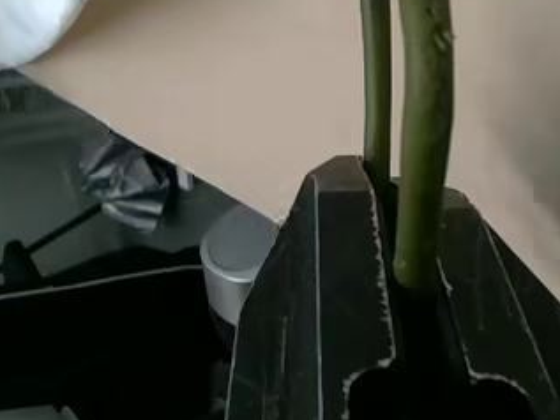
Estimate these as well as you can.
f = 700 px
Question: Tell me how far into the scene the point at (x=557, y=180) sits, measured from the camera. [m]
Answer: 0.108 m

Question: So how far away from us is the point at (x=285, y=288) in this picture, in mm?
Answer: 66 mm

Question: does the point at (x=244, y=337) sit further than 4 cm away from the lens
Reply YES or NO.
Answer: YES

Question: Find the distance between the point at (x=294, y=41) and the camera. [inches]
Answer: 5.8 in

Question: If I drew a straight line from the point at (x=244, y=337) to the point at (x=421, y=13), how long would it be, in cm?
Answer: 3.3 cm

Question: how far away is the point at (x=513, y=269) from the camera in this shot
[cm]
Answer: 6.8 cm

